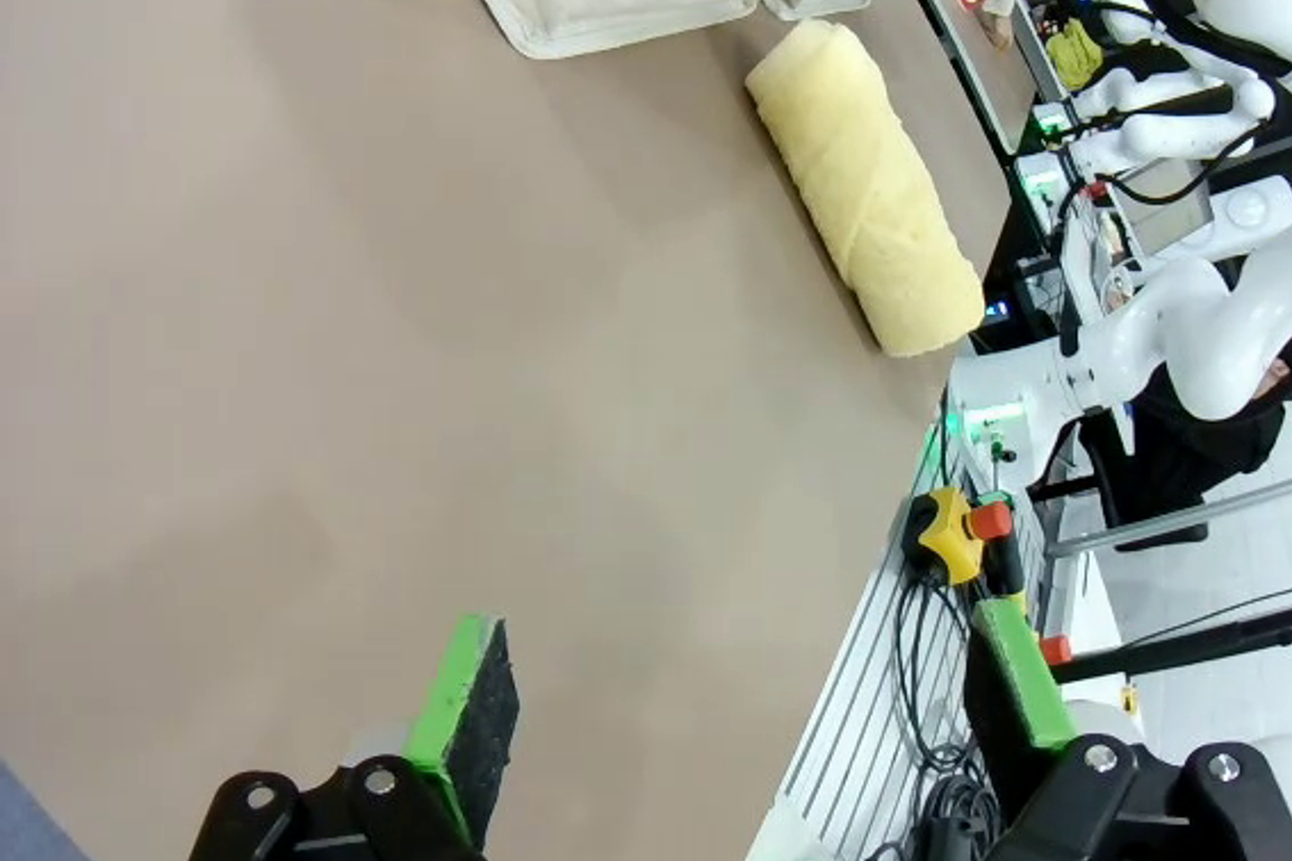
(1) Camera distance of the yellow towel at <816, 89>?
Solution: about 18.5 inches
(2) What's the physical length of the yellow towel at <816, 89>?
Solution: about 8.6 inches
